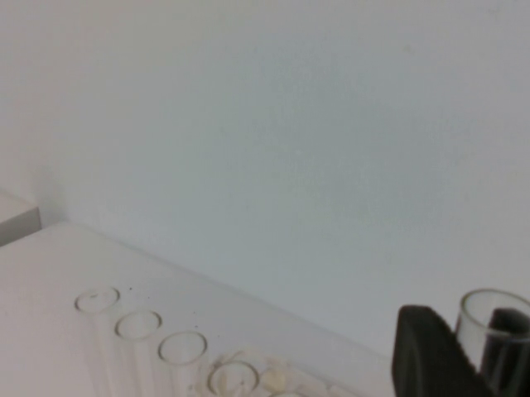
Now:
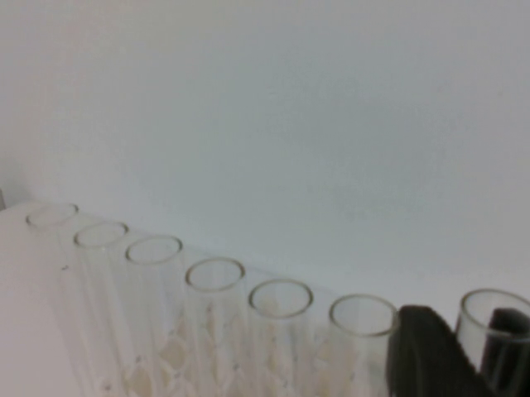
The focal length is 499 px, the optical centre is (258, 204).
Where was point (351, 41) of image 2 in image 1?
[375, 113]
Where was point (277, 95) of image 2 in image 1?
[303, 154]
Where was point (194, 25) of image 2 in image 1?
[229, 84]
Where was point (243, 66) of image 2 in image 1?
[273, 125]
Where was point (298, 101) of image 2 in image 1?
[322, 161]
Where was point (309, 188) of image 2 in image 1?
[328, 241]
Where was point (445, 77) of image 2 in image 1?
[462, 154]
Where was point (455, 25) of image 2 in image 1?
[474, 108]
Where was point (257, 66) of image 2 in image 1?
[286, 127]
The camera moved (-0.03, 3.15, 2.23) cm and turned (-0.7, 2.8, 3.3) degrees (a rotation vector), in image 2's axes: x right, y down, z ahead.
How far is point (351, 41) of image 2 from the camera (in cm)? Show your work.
Match in image 1: (375, 113)
Lens distortion: small
Corrected for the turn = (375, 113) rotated by (0.7, -2.8, -3.3) degrees = (344, 102)
Parallax in y = 102 - 41 = 61 px
Pixels from centre = 102 - 204 = -102 px
Depth = (focal length * move down - pixels from centre * move ahead) / parallax = (499 * 3.15 - (-102) * 2.23) / 61 = (1571.85 - (-227.46)) / 61 = 1799.31 / 61 = 29.5 cm
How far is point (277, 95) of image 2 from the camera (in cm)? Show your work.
Match in image 1: (303, 154)
Lens distortion: small
Corrected for the turn = (303, 154) rotated by (0.7, -2.8, -3.3) degrees = (275, 146)
Parallax in y = 146 - 95 = 51 px
Pixels from centre = 146 - 204 = -58 px
Depth = (focal length * move down - pixels from centre * move ahead) / parallax = (499 * 3.15 - (-58) * 2.23) / 51 = (1571.85 - (-129.34)) / 51 = 1701.19 / 51 = 33.4 cm
